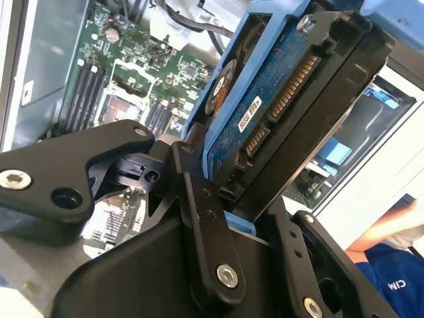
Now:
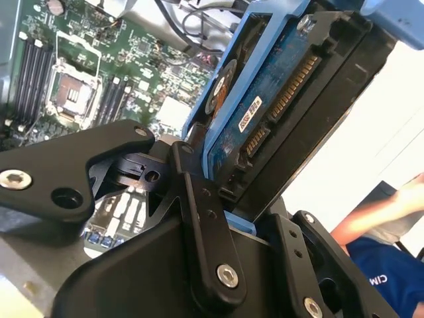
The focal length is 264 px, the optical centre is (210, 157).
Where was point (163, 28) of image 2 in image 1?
[210, 53]
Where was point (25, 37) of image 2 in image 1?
[82, 63]
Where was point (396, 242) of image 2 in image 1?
[409, 247]
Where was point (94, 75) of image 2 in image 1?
[142, 97]
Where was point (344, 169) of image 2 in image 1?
[370, 181]
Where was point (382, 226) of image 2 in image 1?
[398, 233]
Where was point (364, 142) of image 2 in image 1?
[391, 156]
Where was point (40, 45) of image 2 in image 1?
[96, 70]
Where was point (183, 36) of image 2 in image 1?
hidden
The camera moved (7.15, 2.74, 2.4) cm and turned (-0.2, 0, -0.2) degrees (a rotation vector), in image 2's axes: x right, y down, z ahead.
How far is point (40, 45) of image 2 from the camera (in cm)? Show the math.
In image 1: (96, 70)
Lens distortion: small
Corrected for the turn = (96, 70) rotated by (0.2, 0, 0.2) degrees = (96, 69)
Shift in x = 96 - 40 = 56 px
Pixels from centre = 96 - 210 = -114 px
Depth = (focal length · move right - pixels from centre · move ahead) / shift = (264 · 7.15 - (-114) · 2.4) / 56 = (1887.6 - (-273.6)) / 56 = 2161.2 / 56 = 38.6 cm
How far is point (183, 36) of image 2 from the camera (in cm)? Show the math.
In image 1: hidden, so can't triangulate
Depth ≈ 39.2 cm
